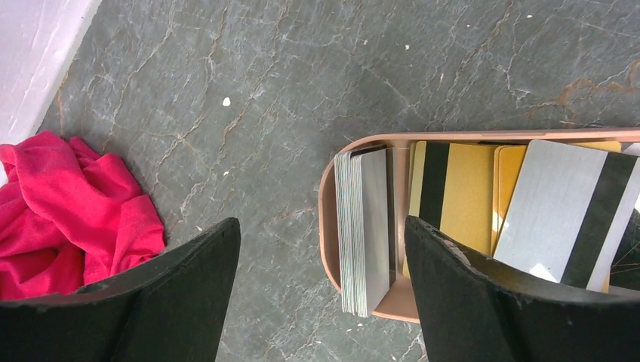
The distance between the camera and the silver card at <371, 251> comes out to 17.0 cm.
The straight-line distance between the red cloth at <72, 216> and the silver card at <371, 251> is 25.8 cm.
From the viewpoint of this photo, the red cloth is 27.2 cm away.
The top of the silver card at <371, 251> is 5.9 cm above the work surface.
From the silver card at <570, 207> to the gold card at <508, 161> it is 3.8 cm.
